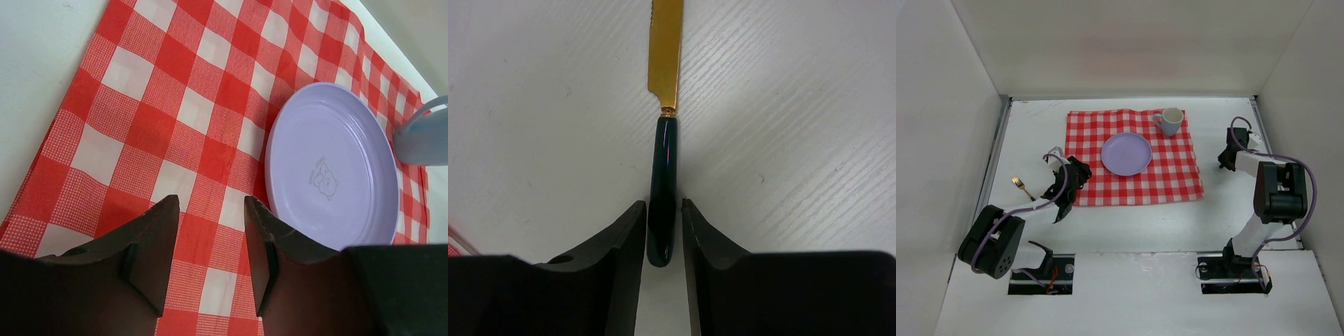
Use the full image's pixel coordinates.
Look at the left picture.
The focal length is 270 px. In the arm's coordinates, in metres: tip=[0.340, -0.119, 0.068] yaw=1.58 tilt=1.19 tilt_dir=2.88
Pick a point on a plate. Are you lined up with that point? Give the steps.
Plate: pixel (329, 168)
Where the gripper would land, going straight down: (173, 209)
Offset right in the picture ≈ 0.177 m
Offset up in the picture ≈ 0.051 m
Picture right, in the arm's axes = (cos(yaw), sin(yaw)) = (cos(1.58), sin(1.58)) = (-0.009, 1.000)
Picture up, in the arm's axes = (-sin(yaw), cos(yaw)) = (-1.000, -0.009)
Move = offset right * picture right + offset up * picture up = 0.177 * (-0.009, 1.000) + 0.051 * (-1.000, -0.009) = (-0.053, 0.177) m
Goal = tip + move = (0.340, -0.119) + (-0.053, 0.177) = (0.287, 0.058) m
Distance to move = sqrt((-0.053)^2 + 0.177^2) = 0.185 m
Lined up (within 0.02 m)? 0.185 >= 0.02, so no
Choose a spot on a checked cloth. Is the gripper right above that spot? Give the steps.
Checked cloth: pixel (175, 126)
Where the gripper would land, going straight down: (173, 209)
Offset right in the picture ≈ -0.002 m
Offset up in the picture ≈ 0.062 m
Picture right, in the arm's axes = (cos(yaw), sin(yaw)) = (cos(1.58), sin(1.58)) = (-0.009, 1.000)
Picture up, in the arm's axes = (-sin(yaw), cos(yaw)) = (-1.000, -0.009)
Move = offset right * picture right + offset up * picture up = -0.002 * (-0.009, 1.000) + 0.062 * (-1.000, -0.009) = (-0.062, -0.003) m
Goal = tip + move = (0.340, -0.119) + (-0.062, -0.003) = (0.278, -0.122) m
Distance to move = sqrt((-0.062)^2 + (-0.003)^2) = 0.062 m
Lined up (within 0.02 m)? 0.062 >= 0.02, so no
